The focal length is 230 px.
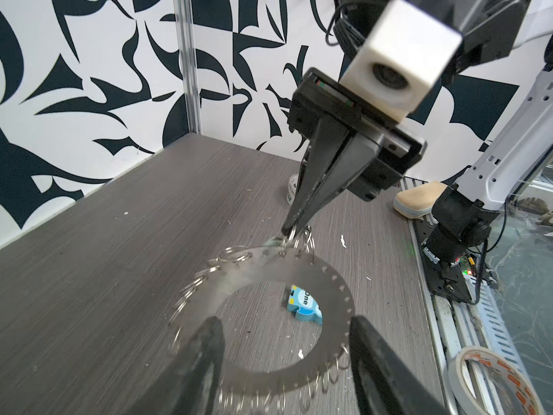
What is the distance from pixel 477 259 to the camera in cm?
49.2

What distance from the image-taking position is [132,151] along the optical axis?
64.2 centimetres

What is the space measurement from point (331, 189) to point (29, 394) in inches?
15.36

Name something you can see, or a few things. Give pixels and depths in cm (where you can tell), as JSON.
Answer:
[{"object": "blue packet", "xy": [304, 305], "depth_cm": 36.1}, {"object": "key tag", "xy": [271, 243]}]

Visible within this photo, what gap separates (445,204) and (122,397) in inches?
21.42

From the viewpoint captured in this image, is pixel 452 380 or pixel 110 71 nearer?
pixel 452 380

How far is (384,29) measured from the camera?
0.275 ft

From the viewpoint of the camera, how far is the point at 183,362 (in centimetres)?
7.0

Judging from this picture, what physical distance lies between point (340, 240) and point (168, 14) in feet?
2.362

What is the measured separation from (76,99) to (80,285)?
356mm

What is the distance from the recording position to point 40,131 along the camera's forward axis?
17.49 inches

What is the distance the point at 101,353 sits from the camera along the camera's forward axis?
12.13 inches

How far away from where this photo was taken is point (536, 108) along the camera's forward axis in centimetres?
30.3

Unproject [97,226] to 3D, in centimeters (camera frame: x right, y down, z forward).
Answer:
(-34.3, 3.3, 46.0)

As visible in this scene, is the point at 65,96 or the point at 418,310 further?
the point at 65,96

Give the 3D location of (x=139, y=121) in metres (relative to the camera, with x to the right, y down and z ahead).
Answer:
(-0.372, -0.220, 0.639)

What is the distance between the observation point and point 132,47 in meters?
0.560

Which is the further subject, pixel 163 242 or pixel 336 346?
pixel 163 242
